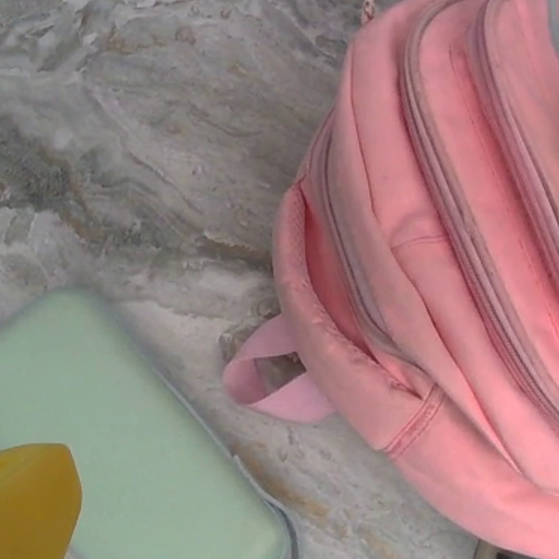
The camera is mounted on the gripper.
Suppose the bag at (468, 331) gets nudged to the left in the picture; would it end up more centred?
yes
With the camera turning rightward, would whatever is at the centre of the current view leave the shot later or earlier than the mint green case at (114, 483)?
later
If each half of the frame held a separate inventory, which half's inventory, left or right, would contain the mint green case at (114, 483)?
left
